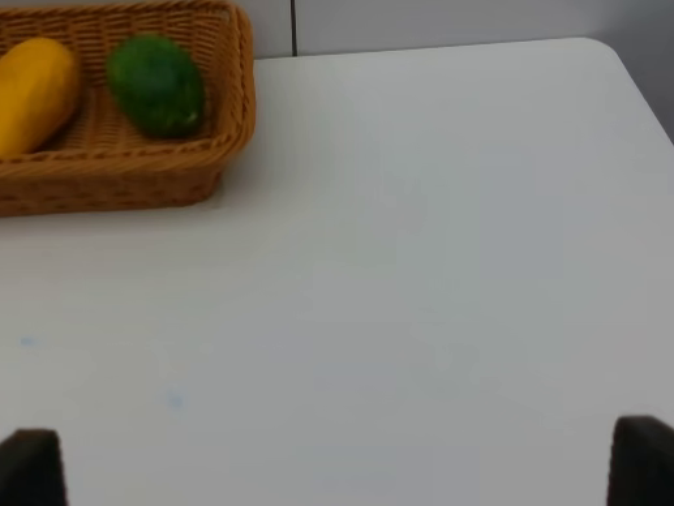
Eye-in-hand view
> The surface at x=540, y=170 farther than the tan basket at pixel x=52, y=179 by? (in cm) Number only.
8.6
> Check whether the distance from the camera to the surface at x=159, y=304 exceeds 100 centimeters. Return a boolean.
False
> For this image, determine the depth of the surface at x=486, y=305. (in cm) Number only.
48.3
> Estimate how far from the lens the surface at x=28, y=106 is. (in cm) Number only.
55.0
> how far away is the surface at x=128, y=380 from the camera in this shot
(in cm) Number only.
44.3
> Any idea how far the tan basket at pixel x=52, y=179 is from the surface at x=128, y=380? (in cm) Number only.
14.1
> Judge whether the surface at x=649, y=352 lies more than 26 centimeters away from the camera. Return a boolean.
True
